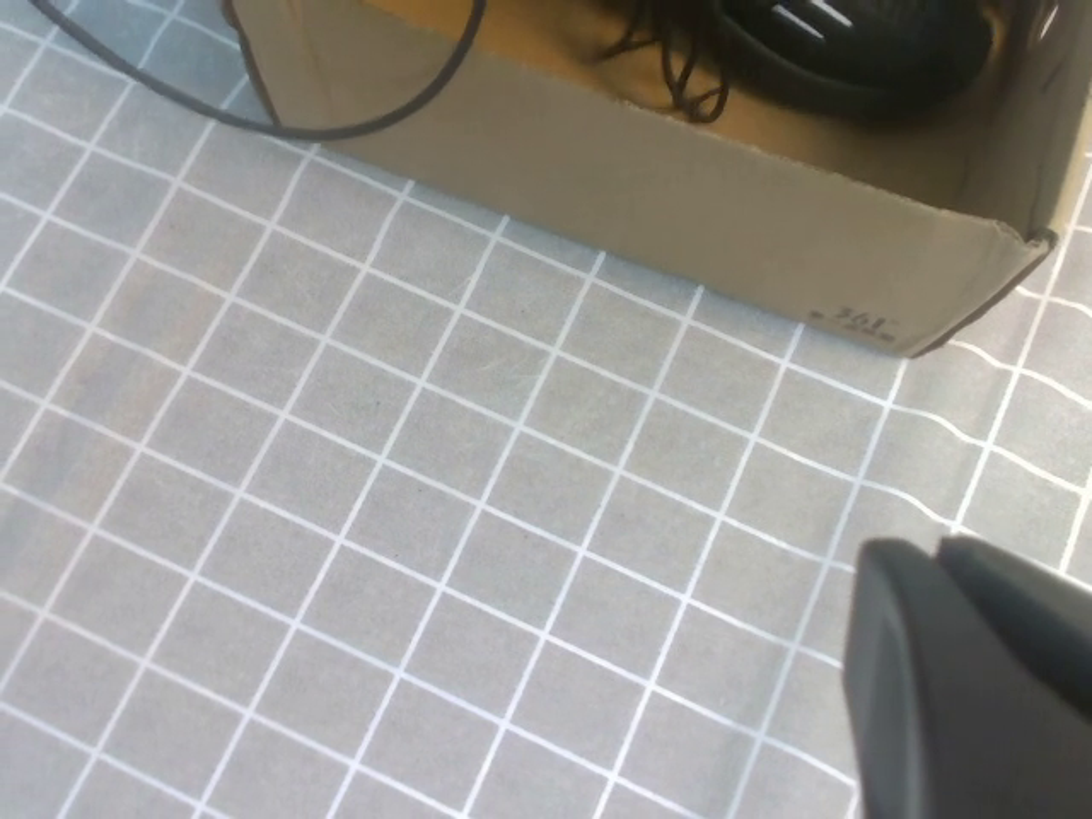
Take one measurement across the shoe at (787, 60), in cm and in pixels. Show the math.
Physical span ≈ 14.3 cm
Opposite edges: (662, 60), (985, 60)
Apparent span = 985 - 662 = 323 px
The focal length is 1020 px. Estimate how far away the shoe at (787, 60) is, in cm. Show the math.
Depth = focal length · physical span / apparent span = 1020 · 14.3 / 323 = 45.2 cm
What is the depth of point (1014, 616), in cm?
9.9
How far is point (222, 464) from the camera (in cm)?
44.5
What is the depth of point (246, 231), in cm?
47.3
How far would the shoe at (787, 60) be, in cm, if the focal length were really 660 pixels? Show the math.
Depth = focal length · physical span / apparent span = 660 · 14.3 / 323 = 29.2 cm
